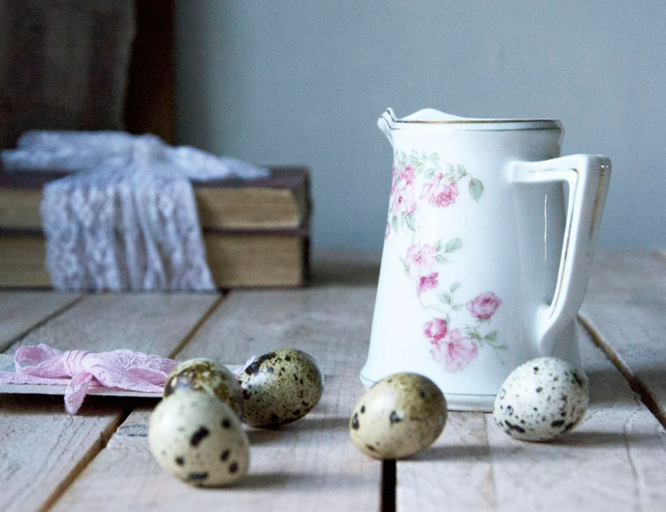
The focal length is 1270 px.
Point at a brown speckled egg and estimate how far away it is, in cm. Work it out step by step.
Pixel: (199, 440)
Opposite edges: (156, 407), (244, 474)
Apparent size = sqrt((244 - 156)^2 + (474 - 407)^2) = 111 px
Actual size ≈ 3.1 cm
Depth = focal length * actual size / apparent size = 1270 * 3.1 / 111 = 35.5 cm
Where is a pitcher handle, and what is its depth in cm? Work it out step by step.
Pixel: (576, 234)
Opposite edges: (550, 354), (577, 154)
Apparent size = sqrt((577 - 550)^2 + (354 - 154)^2) = 202 px
Actual size ≈ 6.8 cm
Depth = focal length * actual size / apparent size = 1270 * 6.8 / 202 = 42.8 cm
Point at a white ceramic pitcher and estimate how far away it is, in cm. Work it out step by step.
Pixel: (481, 251)
Opposite edges: (450, 407), (513, 121)
Apparent size = sqrt((513 - 450)^2 + (407 - 121)^2) = 293 px
Actual size ≈ 10.3 cm
Depth = focal length * actual size / apparent size = 1270 * 10.3 / 293 = 44.6 cm
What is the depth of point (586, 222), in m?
0.427
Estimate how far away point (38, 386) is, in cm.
44.4
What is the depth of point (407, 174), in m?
0.457
